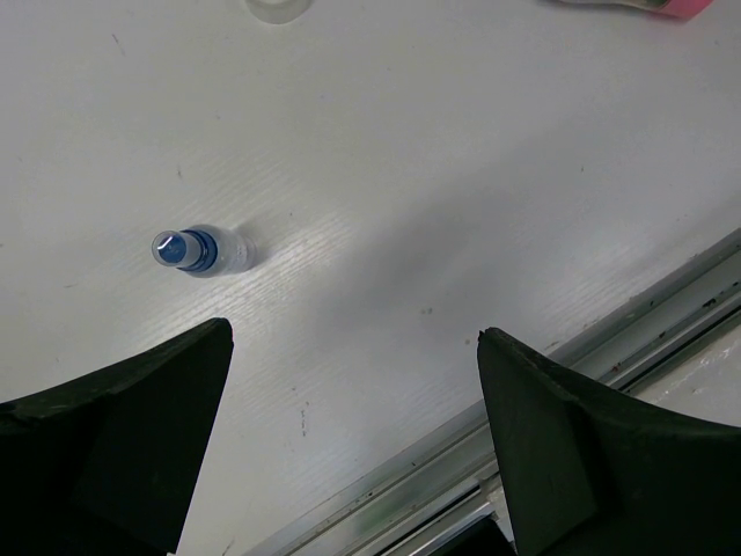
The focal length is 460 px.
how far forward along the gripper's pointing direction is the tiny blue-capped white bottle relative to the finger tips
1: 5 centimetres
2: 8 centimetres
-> 2
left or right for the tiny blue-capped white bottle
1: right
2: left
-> 2
